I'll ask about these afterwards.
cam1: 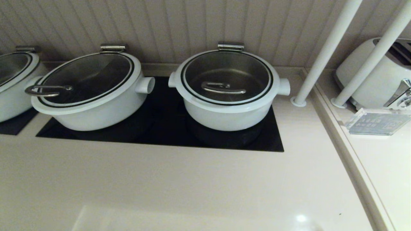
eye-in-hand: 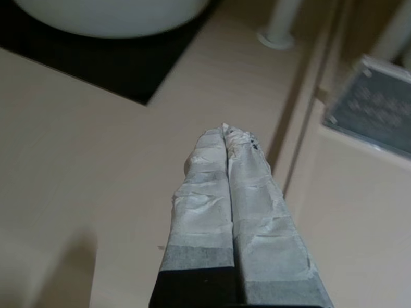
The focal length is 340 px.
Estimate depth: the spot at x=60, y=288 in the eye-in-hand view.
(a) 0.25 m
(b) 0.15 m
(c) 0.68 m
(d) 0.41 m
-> a
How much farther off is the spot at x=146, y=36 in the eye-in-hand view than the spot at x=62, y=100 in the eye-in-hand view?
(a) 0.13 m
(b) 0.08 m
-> b
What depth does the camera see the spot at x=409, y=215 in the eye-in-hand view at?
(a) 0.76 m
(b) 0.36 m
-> b
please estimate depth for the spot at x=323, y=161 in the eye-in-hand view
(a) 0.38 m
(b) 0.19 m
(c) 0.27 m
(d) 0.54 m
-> a
